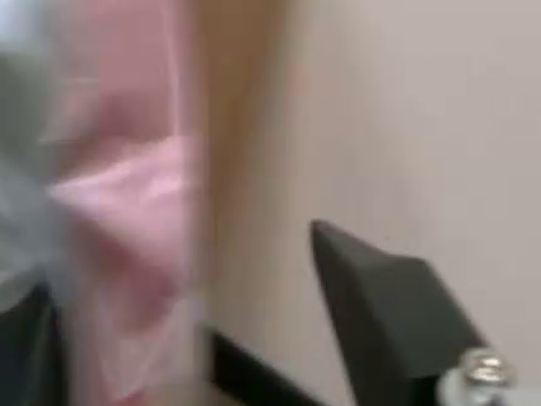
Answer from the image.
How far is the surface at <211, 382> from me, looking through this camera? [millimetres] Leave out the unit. 788
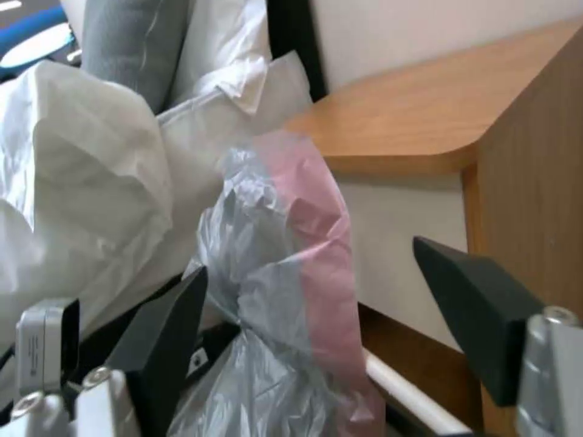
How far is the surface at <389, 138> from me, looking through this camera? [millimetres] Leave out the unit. 268
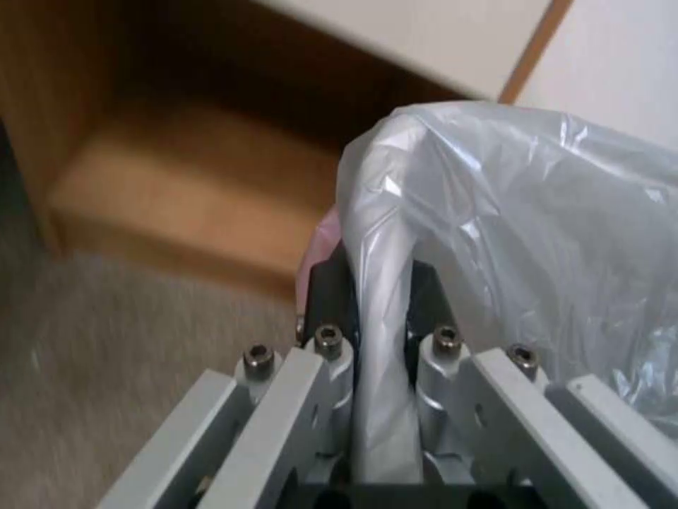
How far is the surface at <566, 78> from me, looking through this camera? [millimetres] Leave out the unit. 586
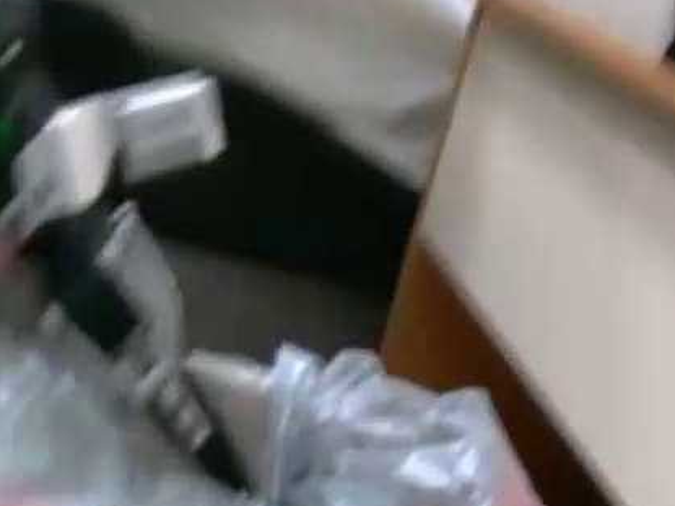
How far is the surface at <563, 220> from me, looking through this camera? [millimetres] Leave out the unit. 490
